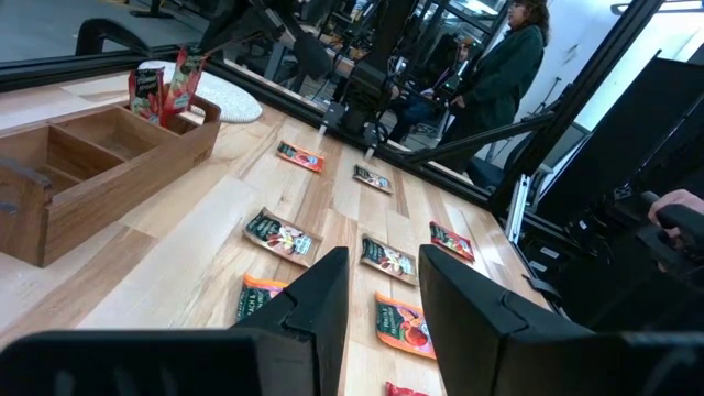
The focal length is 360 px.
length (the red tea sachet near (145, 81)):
4.8 cm
